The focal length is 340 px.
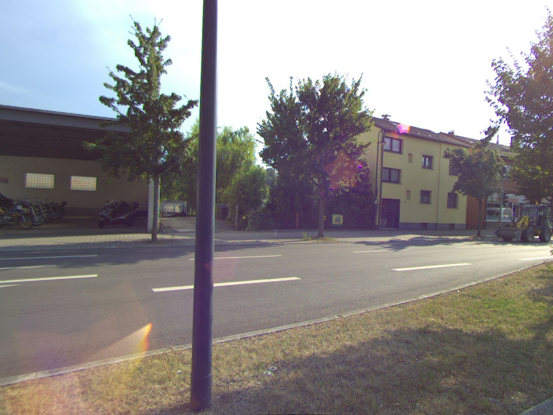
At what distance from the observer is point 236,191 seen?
75.8ft

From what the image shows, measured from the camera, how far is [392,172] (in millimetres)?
26049

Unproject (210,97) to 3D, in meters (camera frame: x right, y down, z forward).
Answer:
(-0.42, -0.68, 2.25)

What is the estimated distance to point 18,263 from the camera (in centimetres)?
852

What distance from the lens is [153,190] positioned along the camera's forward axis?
45.8 ft

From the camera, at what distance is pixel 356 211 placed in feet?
78.5

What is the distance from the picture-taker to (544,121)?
519 cm

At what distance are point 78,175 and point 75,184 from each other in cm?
86

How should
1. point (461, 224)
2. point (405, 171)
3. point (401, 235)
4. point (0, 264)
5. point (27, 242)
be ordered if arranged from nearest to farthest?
1. point (0, 264)
2. point (27, 242)
3. point (401, 235)
4. point (405, 171)
5. point (461, 224)

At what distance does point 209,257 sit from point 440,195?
23870 mm

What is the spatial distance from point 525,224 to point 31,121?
91.8ft

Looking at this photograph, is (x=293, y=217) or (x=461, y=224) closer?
(x=293, y=217)

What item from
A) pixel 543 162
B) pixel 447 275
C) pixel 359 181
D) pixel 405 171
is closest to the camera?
pixel 543 162

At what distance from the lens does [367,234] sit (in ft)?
63.4

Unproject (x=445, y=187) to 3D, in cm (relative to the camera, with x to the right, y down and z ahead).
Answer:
(1438, -160, 2803)

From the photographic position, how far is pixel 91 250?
1103 cm

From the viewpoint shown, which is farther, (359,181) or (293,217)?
(359,181)

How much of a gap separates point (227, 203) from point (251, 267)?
15.1 m

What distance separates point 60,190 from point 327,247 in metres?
29.2

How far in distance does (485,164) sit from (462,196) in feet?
23.9

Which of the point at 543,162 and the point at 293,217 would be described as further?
the point at 293,217

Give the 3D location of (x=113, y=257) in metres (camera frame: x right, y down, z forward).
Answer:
(-4.43, 1.32, 9.59)

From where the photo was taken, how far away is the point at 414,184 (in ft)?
86.6
